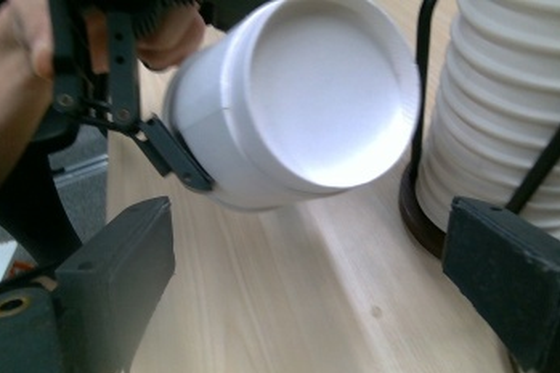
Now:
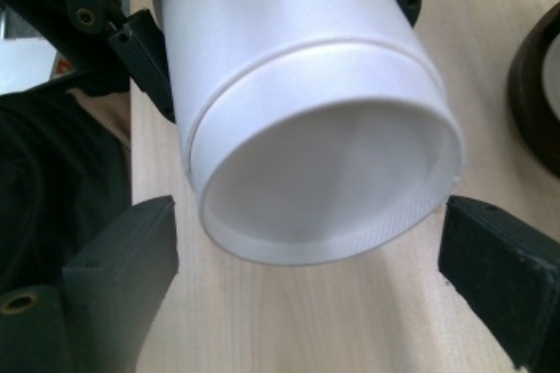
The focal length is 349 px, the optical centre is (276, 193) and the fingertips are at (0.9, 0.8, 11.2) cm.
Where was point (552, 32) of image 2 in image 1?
[414, 175]
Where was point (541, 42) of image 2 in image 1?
[410, 181]
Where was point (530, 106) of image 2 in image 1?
[418, 222]
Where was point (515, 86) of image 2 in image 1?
[404, 211]
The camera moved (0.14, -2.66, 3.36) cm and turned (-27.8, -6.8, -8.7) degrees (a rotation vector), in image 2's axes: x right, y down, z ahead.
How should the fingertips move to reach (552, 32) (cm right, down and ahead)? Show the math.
In image 1: (414, 175)
Lens distortion: small
With the camera's turn undone = (414, 175) rotated by (27.8, 6.8, 8.7) degrees = (507, 10)
Parallax in x = 507 - 552 = -45 px
Pixels from centre = 507 - 276 = 231 px
Depth = (focal length · move right - pixels from centre · move ahead) / parallax = (349 · 0.14 - 231 · 3.36) / (-45) = (48.86 - 776.16) / (-45) = -727.3 / (-45) = 16.2 cm
Right of the camera ≈ 13.0 cm
Down from the camera ≈ -7.5 cm
Offset = (right, down, depth) - fingertips = (13.0, -7.5, 16.2) - (0.9, 0.8, 11.2) = (12.1, -8.3, 5.0) cm
If I closed now, would that point be between the fingertips? no
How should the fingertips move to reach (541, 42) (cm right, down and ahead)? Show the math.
In image 1: (410, 181)
Lens distortion: small
With the camera's turn undone = (410, 181) rotated by (27.8, 6.8, 8.7) degrees = (498, 18)
Parallax in x = 498 - 541 = -43 px
Pixels from centre = 498 - 276 = 222 px
Depth = (focal length · move right - pixels from centre · move ahead) / parallax = (349 · 0.14 - 222 · 3.36) / (-43) = (48.86 - 745.92) / (-43) = -697.06 / (-43) = 16.2 cm
Right of the camera ≈ 12.5 cm
Down from the camera ≈ -7.1 cm
Offset = (right, down, depth) - fingertips = (12.5, -7.1, 16.2) - (0.9, 0.8, 11.2) = (11.6, -7.9, 5.0) cm
If I closed now, would that point be between the fingertips? no
